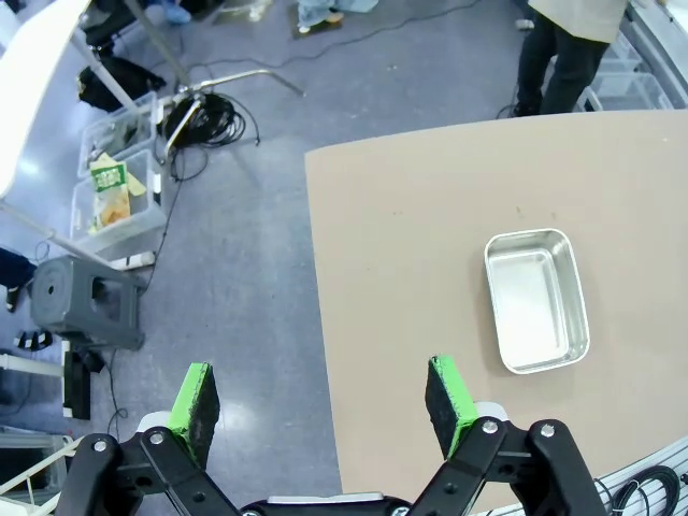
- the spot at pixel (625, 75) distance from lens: 147 cm
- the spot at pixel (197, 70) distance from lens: 198 cm
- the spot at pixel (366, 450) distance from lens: 48 cm
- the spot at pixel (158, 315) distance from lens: 153 cm
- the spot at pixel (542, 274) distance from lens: 52 cm
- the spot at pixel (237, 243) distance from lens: 156 cm
